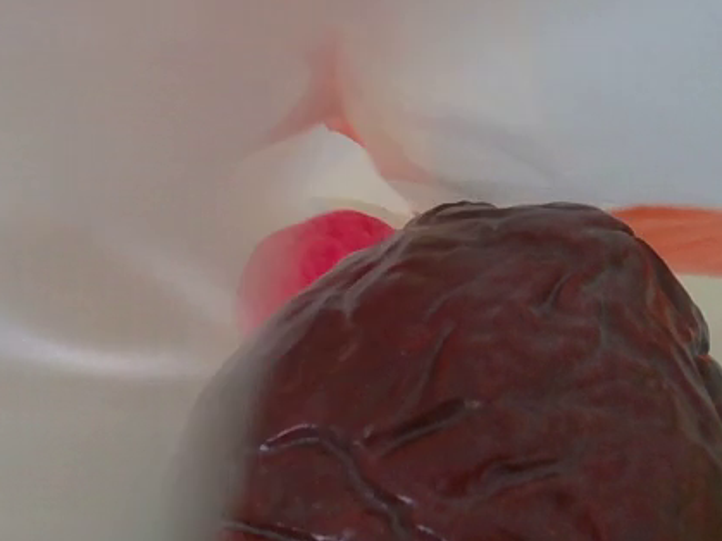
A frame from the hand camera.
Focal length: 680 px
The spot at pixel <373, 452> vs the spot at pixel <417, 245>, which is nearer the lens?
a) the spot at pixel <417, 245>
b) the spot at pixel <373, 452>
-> b)
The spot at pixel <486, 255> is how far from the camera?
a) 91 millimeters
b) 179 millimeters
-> a)
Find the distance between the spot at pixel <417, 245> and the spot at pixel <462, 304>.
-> 14 millimeters
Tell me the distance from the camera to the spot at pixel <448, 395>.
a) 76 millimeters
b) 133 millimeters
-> a)
